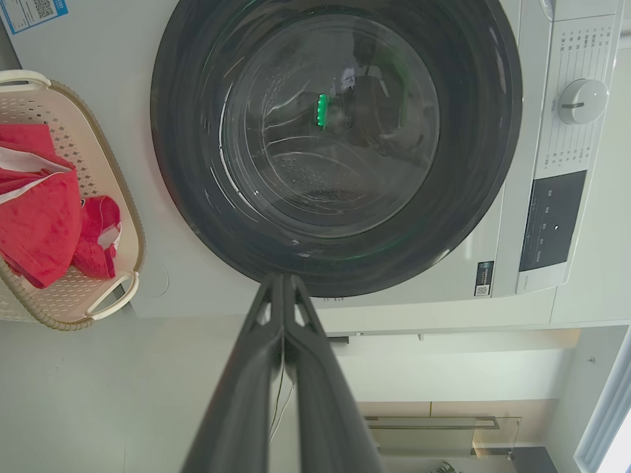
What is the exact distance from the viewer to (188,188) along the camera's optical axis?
0.40 meters

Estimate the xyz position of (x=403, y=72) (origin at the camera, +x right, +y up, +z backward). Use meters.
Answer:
(0.103, 0.191, -0.375)

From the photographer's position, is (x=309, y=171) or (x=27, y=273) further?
(x=309, y=171)

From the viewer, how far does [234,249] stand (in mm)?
429

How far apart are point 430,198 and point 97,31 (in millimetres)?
458

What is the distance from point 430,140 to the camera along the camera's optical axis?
1.320 ft

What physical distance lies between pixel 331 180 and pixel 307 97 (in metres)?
0.11

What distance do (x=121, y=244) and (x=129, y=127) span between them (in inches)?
6.30

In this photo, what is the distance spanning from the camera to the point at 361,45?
1.192ft

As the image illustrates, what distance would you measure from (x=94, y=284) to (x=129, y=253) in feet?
0.18

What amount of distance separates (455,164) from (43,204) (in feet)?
1.53

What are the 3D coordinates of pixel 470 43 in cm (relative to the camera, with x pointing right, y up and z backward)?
(15.5, 19.4, -32.4)

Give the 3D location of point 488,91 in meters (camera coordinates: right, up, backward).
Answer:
(0.185, 0.156, -0.352)

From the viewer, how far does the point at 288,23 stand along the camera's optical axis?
0.34 metres

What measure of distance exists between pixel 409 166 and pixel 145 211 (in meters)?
0.39

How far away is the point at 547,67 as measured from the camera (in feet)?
1.10

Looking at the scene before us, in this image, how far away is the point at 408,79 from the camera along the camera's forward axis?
379 mm

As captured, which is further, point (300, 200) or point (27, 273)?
point (300, 200)

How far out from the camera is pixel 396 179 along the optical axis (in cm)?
42.6

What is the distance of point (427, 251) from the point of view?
0.43 metres
